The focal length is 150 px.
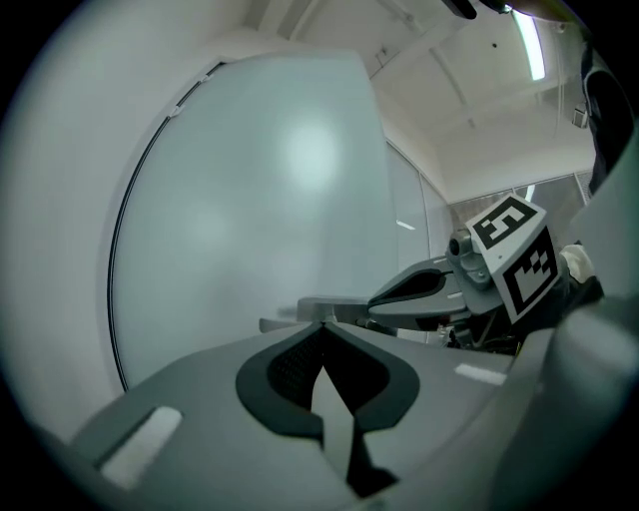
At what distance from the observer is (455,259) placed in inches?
5.04

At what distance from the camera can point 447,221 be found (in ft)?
6.047

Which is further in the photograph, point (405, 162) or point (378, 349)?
point (405, 162)

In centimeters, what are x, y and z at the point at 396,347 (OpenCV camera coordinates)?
(4.1, 5.1, 6.9)

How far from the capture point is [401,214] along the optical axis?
1085 millimetres

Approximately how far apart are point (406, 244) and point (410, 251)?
82 millimetres

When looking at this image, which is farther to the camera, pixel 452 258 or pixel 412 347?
pixel 452 258

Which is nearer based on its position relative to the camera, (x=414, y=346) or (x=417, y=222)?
(x=414, y=346)

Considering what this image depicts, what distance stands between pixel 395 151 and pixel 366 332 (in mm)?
1665

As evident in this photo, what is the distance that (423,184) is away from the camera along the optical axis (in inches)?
57.17

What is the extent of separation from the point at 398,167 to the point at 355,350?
155.0 cm

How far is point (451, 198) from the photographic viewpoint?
199.1 centimetres

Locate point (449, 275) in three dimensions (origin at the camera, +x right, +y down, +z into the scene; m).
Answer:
(0.134, 0.023, 0.127)

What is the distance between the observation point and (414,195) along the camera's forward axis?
50.09 inches

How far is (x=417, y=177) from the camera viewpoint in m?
1.394

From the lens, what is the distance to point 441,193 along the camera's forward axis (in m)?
1.841

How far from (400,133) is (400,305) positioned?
2047mm
